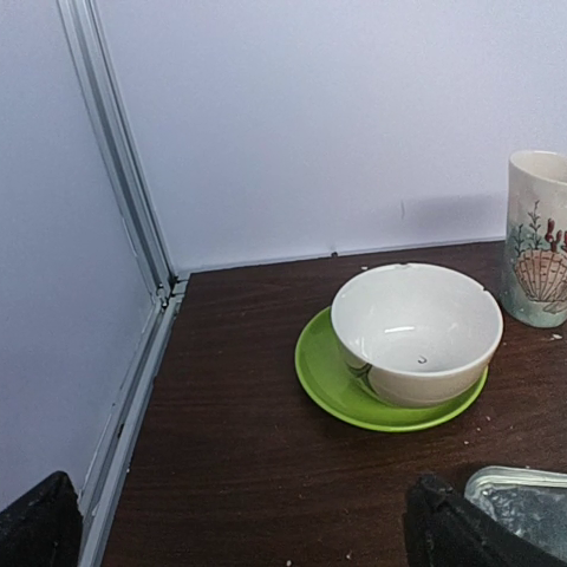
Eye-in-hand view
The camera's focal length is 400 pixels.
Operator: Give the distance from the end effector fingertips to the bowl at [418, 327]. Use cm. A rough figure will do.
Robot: Approximately 25 centimetres.
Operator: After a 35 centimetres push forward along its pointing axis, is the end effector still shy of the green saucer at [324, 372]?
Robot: Nope.
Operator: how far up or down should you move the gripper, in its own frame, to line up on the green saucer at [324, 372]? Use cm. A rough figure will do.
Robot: Down by 9 centimetres.
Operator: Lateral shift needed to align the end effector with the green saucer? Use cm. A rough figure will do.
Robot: Right by 6 centimetres.
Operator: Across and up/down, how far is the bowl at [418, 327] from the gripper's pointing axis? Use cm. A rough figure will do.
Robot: Right by 14 centimetres, down by 6 centimetres.
